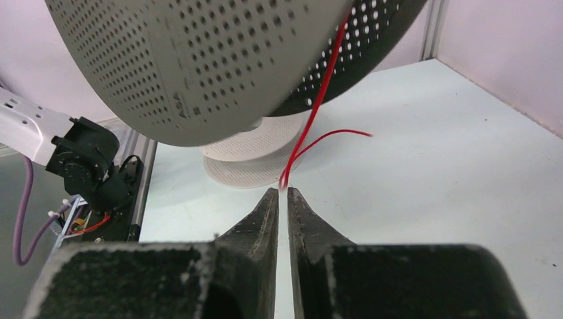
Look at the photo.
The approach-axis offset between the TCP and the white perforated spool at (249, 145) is 9.0 inches.
